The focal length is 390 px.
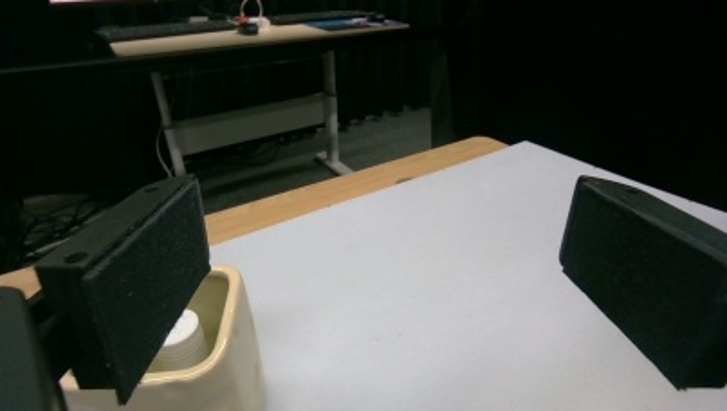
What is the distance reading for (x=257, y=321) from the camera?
1.132ft

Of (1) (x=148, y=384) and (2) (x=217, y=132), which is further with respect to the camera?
(2) (x=217, y=132)

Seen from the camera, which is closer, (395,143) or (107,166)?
(107,166)

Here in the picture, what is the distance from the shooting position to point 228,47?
1077 mm

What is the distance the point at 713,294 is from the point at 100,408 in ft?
0.743

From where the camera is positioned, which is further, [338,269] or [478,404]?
[338,269]

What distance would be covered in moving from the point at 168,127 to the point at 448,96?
1124mm

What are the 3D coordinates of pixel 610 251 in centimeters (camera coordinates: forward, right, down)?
(8.4, 5.3, 1.0)

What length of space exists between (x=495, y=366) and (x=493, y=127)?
1.306 metres

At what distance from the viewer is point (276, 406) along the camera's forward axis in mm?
277

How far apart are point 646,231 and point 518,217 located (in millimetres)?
431

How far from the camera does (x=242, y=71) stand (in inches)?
78.76

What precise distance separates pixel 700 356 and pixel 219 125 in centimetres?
182.0

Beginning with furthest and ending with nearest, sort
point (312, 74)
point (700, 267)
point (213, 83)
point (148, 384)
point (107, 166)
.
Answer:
point (312, 74), point (213, 83), point (107, 166), point (148, 384), point (700, 267)

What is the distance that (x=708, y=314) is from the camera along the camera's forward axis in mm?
64

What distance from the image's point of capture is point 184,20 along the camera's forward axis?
58.92 inches

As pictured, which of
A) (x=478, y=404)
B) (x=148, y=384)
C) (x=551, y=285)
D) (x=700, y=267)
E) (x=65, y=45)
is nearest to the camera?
(x=700, y=267)

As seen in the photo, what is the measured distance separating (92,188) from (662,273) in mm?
2080

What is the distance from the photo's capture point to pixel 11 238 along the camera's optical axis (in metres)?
1.461

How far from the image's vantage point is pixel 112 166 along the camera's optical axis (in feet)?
5.456

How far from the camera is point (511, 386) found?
28.9 cm

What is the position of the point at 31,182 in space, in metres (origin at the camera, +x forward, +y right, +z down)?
(1.709, -1.480, -0.101)

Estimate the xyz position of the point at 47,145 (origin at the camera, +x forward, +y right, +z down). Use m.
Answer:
(1.614, -1.326, -0.254)
